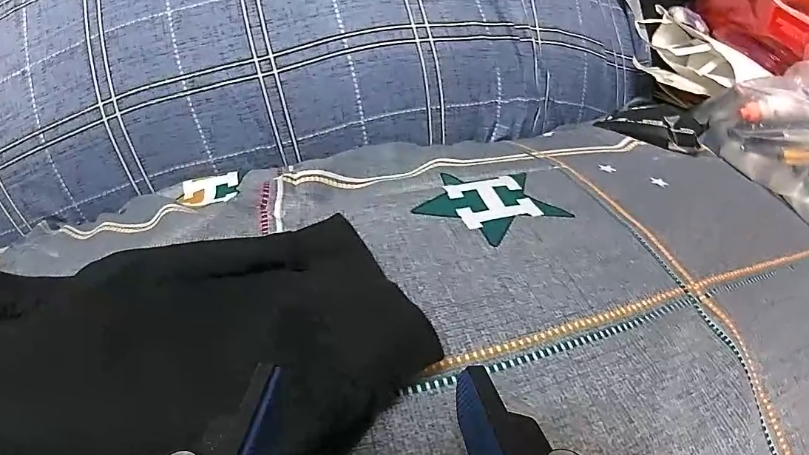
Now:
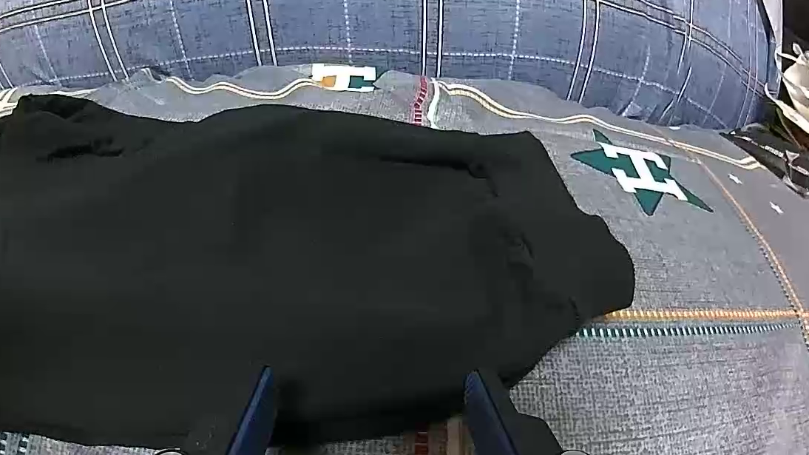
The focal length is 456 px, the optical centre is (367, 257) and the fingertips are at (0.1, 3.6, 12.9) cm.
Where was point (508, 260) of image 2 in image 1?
[321, 347]
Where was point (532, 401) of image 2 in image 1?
out of view
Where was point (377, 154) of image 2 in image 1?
[208, 273]
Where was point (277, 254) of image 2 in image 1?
[137, 385]
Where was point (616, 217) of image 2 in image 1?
[456, 262]
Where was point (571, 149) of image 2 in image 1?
[413, 203]
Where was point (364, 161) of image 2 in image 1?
[200, 282]
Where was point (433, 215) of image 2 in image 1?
[257, 321]
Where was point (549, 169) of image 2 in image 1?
[358, 247]
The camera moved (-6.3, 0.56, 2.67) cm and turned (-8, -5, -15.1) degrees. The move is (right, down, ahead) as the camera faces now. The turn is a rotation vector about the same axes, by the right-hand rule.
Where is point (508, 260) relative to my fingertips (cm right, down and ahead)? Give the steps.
Match in image 1: (321, 347)
Lens distortion: small
Without the rotation = (321, 347) rotated by (8, 5, 15.1) degrees = (348, 273)
Parallax in x = 348 - 508 = -160 px
Pixels from centre = 348 - 367 = -19 px
Depth = (focal length * move right - pixels from centre * move ahead) / parallax = (456 * (-6.3) - (-19) * 2.67) / (-160) = (-2872.8 - (-50.73)) / (-160) = -2822.07 / (-160) = 17.6 cm
Right of the camera: about 5.6 cm
Down from the camera: about 0.1 cm
From the fingertips = (right, down, depth) - fingertips = (5.6, 0.1, 17.6) - (0.1, 3.6, 12.9) = (5.5, -3.5, 4.7) cm
Is that point where the fingertips would close? no
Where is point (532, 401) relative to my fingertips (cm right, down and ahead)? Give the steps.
Match in image 1: out of view, so can't triangulate
Depth: about 15.1 cm
Right of the camera: about 6.0 cm
Down from the camera: about 5.2 cm
From the fingertips = (right, down, depth) - fingertips = (6.0, 5.2, 15.1) - (0.1, 3.6, 12.9) = (5.9, 1.6, 2.2) cm
Is that point where the fingertips would close? no
